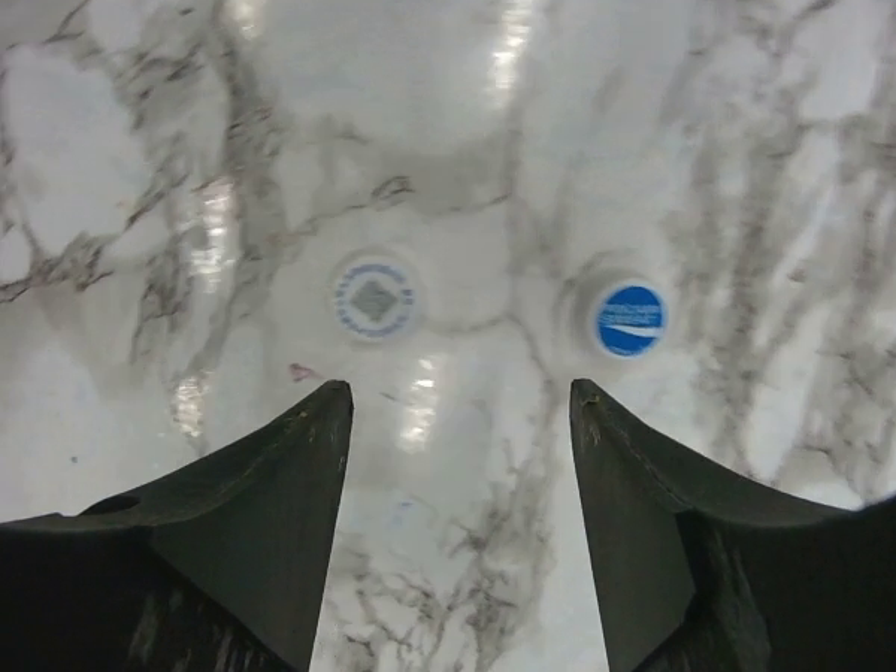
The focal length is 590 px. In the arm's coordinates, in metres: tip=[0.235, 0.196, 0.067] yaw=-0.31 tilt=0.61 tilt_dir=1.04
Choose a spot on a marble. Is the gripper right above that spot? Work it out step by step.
Marble: pixel (227, 123)
Where the gripper would land: (438, 330)
Error right in the picture ≈ -0.062 m
Error up in the picture ≈ 0.069 m
Picture right, in the arm's axes = (cos(yaw), sin(yaw)) = (cos(-0.31), sin(-0.31)) = (0.952, -0.305)
Picture up, in the arm's axes = (-sin(yaw), cos(yaw)) = (0.305, 0.952)
Move = error right × picture right + error up × picture up = -0.062 × (0.952, -0.305) + 0.069 × (0.305, 0.952) = (-0.038, 0.085) m
Target = tip + move = (0.235, 0.196) + (-0.038, 0.085) = (0.197, 0.281) m
Distance to move = √((-0.038)² + 0.085²) = 0.093 m
Lined up (within 0.02 m)? 0.093 ≥ 0.02, so no
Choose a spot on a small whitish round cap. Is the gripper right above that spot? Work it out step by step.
Small whitish round cap: pixel (377, 287)
Where the gripper would land: (438, 330)
Error right in the picture ≈ -0.020 m
Error up in the picture ≈ 0.017 m
Picture right, in the arm's axes = (cos(yaw), sin(yaw)) = (cos(-0.31), sin(-0.31)) = (0.952, -0.305)
Picture up, in the arm's axes = (-sin(yaw), cos(yaw)) = (0.305, 0.952)
Move = error right × picture right + error up × picture up = -0.020 × (0.952, -0.305) + 0.017 × (0.305, 0.952) = (-0.014, 0.022) m
Target = tip + move = (0.235, 0.196) + (-0.014, 0.022) = (0.221, 0.218) m
Distance to move = √((-0.014)² + 0.022²) = 0.026 m
Lined up (within 0.02 m)? 0.026 ≥ 0.02, so no
